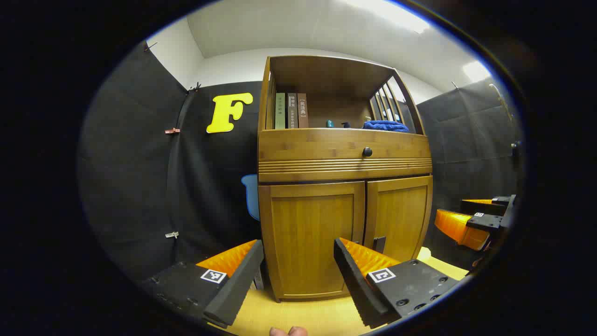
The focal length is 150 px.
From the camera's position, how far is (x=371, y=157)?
371mm

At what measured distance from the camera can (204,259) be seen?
0.68 meters

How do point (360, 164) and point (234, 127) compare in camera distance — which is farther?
point (234, 127)

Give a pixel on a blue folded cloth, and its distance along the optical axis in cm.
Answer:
(385, 126), 45.6 cm

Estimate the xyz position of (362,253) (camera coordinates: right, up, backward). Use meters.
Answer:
(0.057, -0.084, -0.104)

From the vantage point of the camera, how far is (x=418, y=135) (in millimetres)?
373

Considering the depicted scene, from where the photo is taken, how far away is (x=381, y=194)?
36.6 cm

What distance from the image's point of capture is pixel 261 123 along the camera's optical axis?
400 mm

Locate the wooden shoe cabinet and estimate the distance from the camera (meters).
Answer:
[344,158], 0.371 meters

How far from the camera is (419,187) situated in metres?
0.37

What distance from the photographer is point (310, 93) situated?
0.75m

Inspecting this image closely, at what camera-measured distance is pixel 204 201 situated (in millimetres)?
725

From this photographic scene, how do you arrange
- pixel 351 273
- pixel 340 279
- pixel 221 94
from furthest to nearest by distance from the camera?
pixel 221 94, pixel 340 279, pixel 351 273

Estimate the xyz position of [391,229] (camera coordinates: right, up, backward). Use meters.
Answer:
(0.289, -0.208, -0.361)

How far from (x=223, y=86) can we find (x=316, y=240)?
113.7 cm

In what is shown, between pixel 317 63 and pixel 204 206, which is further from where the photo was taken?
pixel 204 206

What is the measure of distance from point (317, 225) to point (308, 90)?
75.4 cm

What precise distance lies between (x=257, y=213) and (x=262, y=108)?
590 millimetres

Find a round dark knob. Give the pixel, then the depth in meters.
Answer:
(367,151), 0.351 meters

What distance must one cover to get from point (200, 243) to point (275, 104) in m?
1.01
